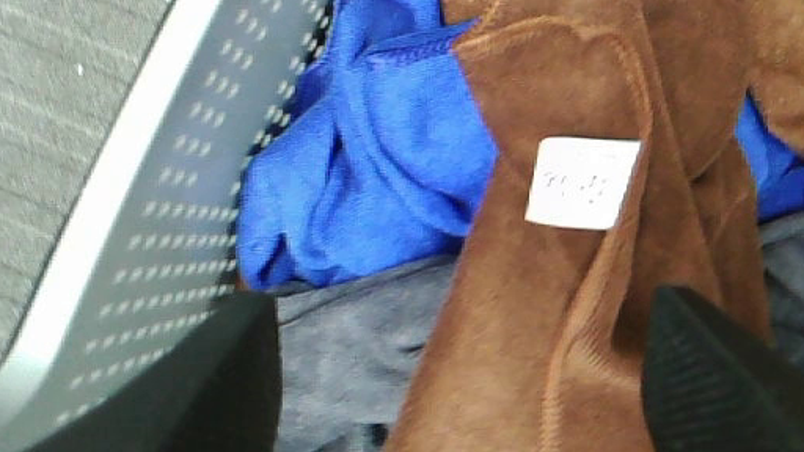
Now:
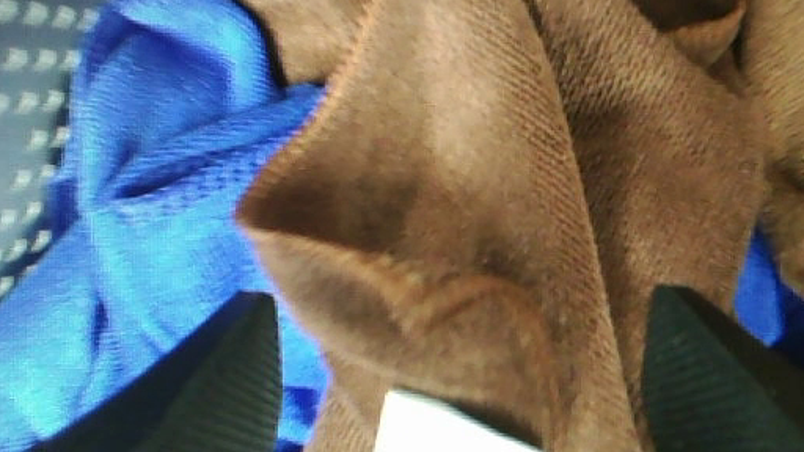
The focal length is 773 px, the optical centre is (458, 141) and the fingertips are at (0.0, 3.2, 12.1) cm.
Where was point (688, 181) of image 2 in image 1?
[709, 47]
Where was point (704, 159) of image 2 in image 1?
[718, 34]
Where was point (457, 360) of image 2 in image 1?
[588, 99]
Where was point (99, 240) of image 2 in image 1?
[352, 88]
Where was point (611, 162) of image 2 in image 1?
[663, 40]
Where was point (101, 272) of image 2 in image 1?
[347, 113]
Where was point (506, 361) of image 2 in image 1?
[617, 95]
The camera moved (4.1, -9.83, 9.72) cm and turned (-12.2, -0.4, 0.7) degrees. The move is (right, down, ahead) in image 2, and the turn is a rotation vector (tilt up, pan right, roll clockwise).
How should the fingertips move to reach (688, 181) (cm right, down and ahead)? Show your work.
Same point in image 1: (709, 47)
Lens distortion: small
With the camera's turn undone = (709, 47) rotated by (12.2, 0.4, -0.7) degrees = (726, -131)
Shift in y = -131 − 181 = -312 px
Pixels from centre = -131 − 141 = -272 px
Depth = (focal length × move down − pixels from centre × move ahead) ÷ shift = (773 × (-9.83) − (-272) × 9.72) ÷ (-312) = (-7598.59 − (-2643.84)) ÷ (-312) = -4954.75 ÷ (-312) = 15.9 cm
Right of the camera = (x − centre x) × depth ÷ focal length = (688 − 458) × 15.9 ÷ 773 = 4.7 cm
Down from the camera = (y − centre y) × depth ÷ focal length = (181 − 141) × 15.9 ÷ 773 = 0.8 cm
Offset = (right, down, depth) − fingertips = (4.7, 0.8, 15.9) − (0.0, 3.2, 12.1) = (4.7, -2.4, 3.8) cm
Is that point where the fingertips would close? no
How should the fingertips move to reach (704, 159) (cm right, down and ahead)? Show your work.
Same point in image 1: (718, 34)
Lens distortion: small
With the camera's turn undone = (718, 34) rotated by (12.2, 0.4, -0.7) degrees = (736, -146)
Shift in y = -146 − 159 = -305 px
Pixels from centre = -146 − 141 = -287 px
Depth = (focal length × move down − pixels from centre × move ahead) ÷ shift = (773 × (-9.83) − (-287) × 9.72) ÷ (-305) = (-7598.59 − (-2789.64)) ÷ (-305) = -4808.95 ÷ (-305) = 15.8 cm
Right of the camera = (x − centre x) × depth ÷ focal length = (704 − 458) × 15.8 ÷ 773 = 5.0 cm
Down from the camera = (y − centre y) × depth ÷ focal length = (159 − 141) × 15.8 ÷ 773 = 0.4 cm
Offset = (right, down, depth) − fingertips = (5.0, 0.4, 15.8) − (0.0, 3.2, 12.1) = (5.0, -2.8, 3.7) cm
Is that point where the fingertips would close? no
